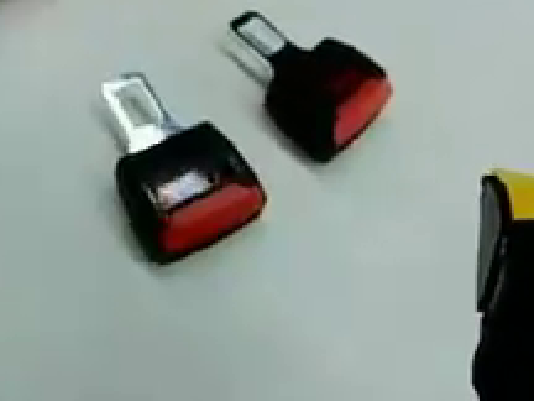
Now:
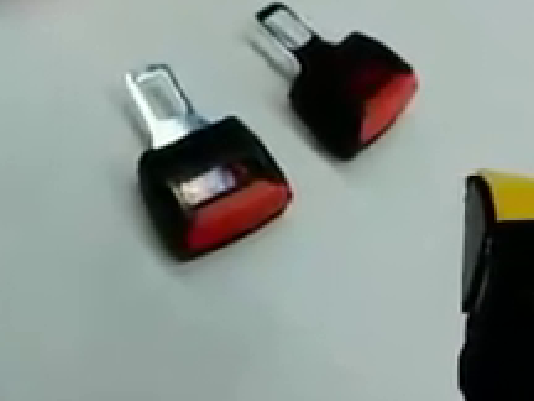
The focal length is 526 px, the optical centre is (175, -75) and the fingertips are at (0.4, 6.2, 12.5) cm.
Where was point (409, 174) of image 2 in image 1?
[385, 176]
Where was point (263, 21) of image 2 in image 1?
[237, 29]
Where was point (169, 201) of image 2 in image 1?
[145, 205]
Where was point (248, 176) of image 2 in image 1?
[222, 180]
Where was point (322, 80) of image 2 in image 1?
[296, 85]
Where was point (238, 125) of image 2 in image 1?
[212, 130]
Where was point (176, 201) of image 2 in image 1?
[152, 205]
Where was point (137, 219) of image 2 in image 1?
[116, 223]
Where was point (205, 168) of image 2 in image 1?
[180, 172]
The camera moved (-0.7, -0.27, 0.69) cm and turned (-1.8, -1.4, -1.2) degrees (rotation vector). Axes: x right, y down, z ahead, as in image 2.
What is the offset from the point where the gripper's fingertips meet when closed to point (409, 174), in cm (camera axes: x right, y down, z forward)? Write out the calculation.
Match in image 1: (385, 176)
Lens distortion: too large to triangulate
Estimated depth ≈ 21.5 cm
Right of the camera ≈ 11.3 cm
Down from the camera ≈ 12.0 cm
From the fingertips = (right, down, depth) - fingertips = (11.3, 12.0, 21.5) - (0.4, 6.2, 12.5) = (10.9, 5.8, 9.0) cm
Between the fingers? no
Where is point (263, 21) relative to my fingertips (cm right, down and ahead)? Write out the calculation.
Match in image 1: (237, 29)
Lens distortion: too large to triangulate
Estimated depth ≈ 27.3 cm
Right of the camera ≈ 4.7 cm
Down from the camera ≈ 5.1 cm
From the fingertips = (right, down, depth) - fingertips = (4.7, 5.1, 27.3) - (0.4, 6.2, 12.5) = (4.3, -1.1, 14.8) cm
Between the fingers? no
